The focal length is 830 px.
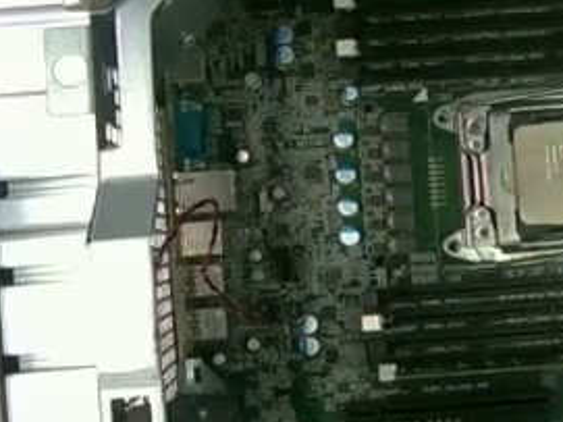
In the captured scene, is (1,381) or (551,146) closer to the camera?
(551,146)

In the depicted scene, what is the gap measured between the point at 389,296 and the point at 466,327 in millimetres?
36

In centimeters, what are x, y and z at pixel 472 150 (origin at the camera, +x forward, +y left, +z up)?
(35.2, -8.3, 2.6)

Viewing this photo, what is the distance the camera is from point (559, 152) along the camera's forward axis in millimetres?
347

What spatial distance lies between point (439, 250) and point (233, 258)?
8.9 centimetres

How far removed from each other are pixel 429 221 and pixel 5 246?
0.627 ft

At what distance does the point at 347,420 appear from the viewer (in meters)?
0.352

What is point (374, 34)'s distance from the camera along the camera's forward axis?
1.163 ft

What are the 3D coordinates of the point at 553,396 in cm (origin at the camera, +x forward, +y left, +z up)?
(35.1, -11.8, -8.0)

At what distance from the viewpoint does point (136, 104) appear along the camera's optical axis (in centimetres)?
22.4

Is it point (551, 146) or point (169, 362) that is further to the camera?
point (551, 146)

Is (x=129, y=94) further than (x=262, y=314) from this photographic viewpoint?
No

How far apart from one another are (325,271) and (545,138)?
110mm

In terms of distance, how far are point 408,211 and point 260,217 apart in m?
0.063

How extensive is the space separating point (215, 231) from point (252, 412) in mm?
83

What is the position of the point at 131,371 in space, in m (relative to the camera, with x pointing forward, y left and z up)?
(0.207, 0.037, -0.040)

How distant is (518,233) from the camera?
13.73 inches

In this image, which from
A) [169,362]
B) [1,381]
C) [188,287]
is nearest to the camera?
[169,362]

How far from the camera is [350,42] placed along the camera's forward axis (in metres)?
0.341

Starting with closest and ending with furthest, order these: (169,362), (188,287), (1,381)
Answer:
(169,362), (188,287), (1,381)

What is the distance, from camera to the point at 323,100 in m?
0.359

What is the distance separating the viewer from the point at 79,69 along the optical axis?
226 mm

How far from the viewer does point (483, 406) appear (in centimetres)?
35.1
